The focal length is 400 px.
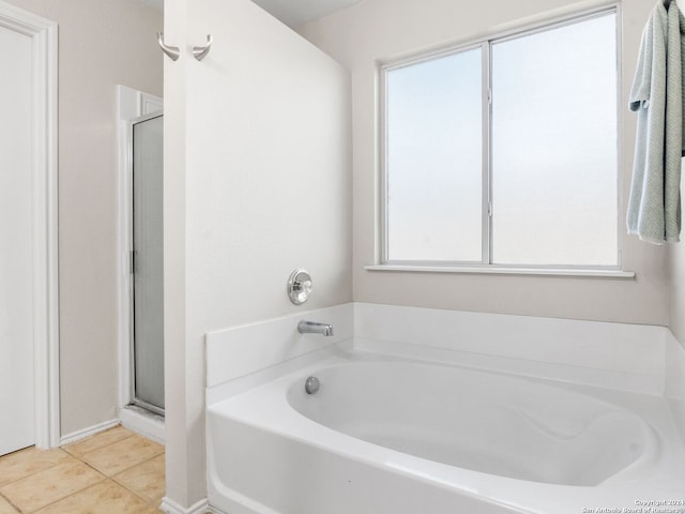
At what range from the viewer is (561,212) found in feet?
6.26

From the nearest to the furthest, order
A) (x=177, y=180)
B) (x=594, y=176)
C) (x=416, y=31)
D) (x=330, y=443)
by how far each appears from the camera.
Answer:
(x=330, y=443), (x=177, y=180), (x=594, y=176), (x=416, y=31)

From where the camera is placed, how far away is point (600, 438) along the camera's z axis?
1492 millimetres

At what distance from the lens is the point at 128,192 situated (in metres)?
2.29

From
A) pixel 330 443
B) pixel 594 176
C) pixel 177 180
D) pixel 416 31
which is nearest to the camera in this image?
pixel 330 443

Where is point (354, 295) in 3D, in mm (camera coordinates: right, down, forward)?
(74, 230, 2436)

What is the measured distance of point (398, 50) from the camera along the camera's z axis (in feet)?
7.39

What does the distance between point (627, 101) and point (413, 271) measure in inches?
47.6

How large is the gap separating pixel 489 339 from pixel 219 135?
1557 mm

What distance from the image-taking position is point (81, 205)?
6.99 feet

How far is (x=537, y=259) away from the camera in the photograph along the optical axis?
1.96 metres

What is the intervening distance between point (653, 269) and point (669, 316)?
0.19m

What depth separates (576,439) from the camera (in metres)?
1.57

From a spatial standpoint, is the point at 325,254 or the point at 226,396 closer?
the point at 226,396

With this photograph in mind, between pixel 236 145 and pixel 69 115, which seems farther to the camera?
pixel 69 115

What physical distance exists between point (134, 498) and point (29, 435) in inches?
32.1

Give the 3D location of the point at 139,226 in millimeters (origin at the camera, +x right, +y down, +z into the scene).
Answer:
(-1161, -175, 2307)

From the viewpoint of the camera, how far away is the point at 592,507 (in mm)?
903

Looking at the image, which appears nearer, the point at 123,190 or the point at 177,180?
the point at 177,180

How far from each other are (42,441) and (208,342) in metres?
1.23

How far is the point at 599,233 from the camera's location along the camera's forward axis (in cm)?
182

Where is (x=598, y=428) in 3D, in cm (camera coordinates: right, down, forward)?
(96, 65, 151)

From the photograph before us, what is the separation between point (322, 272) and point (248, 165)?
0.72 m
